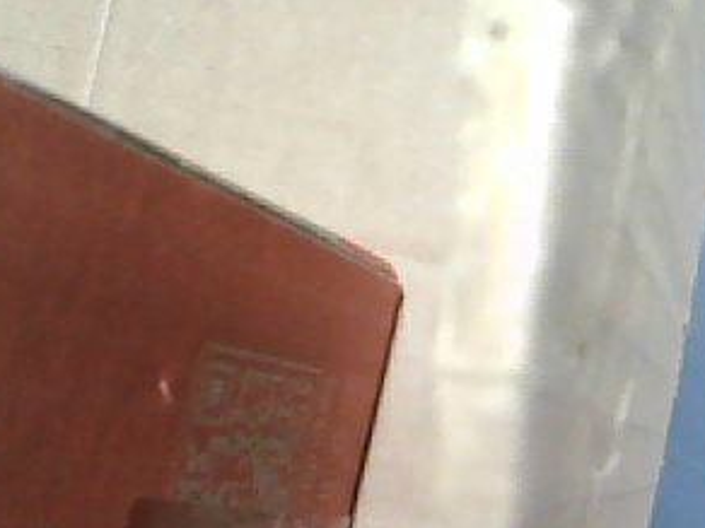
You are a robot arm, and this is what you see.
Prompt: Taking depth into account, what's the distance between the red carton located at (78, 406) and pixel (510, 500) (centimeters)? Round it.
Response: Around 10 cm.

Prompt: Are the camera and the red carton located at (78, 406) separated by more than 7 cm? (Y/N)
Response: Y.

Prompt: What's the depth to pixel (278, 266) (centimeters)? Round it.
Response: Around 22 cm.

